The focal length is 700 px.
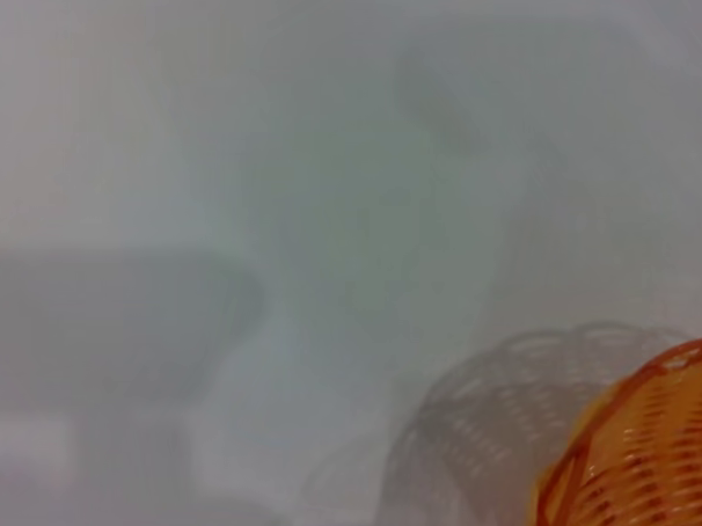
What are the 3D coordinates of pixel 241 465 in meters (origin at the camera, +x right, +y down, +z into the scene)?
(-0.034, 0.063, 0.220)

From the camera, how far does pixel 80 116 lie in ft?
0.81

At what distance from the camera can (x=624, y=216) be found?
0.28 metres

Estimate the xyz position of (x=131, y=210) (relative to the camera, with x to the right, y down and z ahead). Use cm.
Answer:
(-7.5, -1.8, 23.9)

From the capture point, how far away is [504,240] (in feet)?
0.86

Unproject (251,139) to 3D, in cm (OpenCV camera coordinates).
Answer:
(-3.7, -4.6, 26.1)

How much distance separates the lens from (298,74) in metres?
0.28

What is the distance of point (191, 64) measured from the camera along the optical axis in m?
0.26

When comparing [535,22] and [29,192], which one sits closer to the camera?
[29,192]

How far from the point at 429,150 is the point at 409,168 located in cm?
1.3

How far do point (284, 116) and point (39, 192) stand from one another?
0.301ft

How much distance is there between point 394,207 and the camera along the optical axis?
0.26m

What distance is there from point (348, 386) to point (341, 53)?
137mm

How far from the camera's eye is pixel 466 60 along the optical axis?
0.30 m

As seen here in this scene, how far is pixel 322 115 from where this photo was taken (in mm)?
275

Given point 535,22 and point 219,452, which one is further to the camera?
point 535,22

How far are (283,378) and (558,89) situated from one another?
0.551 ft

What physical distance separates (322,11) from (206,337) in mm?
147

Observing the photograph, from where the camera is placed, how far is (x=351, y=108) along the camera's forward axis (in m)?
0.28

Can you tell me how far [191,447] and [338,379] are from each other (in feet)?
0.17
